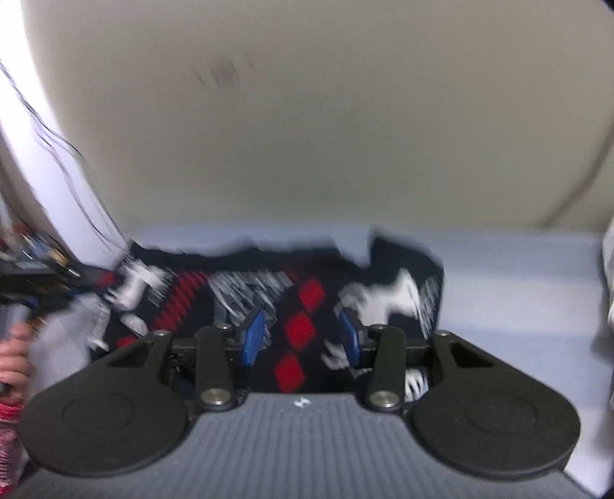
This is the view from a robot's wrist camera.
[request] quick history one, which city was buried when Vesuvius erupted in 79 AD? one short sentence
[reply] Pompeii was buried by the eruption, along with nearby towns like Herculaneum.
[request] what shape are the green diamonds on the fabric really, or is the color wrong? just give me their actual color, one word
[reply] Red
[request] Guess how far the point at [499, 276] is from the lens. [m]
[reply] About 0.195 m from the camera.
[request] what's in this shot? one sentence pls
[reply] A black gripper with two blue-tipped fingers faces a bundle of dark patterned fabric with red diamonds, on a pale surface in front of a beige backdrop.
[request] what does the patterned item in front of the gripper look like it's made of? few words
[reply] Knitted fabric, it seems
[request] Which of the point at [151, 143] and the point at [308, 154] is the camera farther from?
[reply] The more distant is the point at [151, 143].
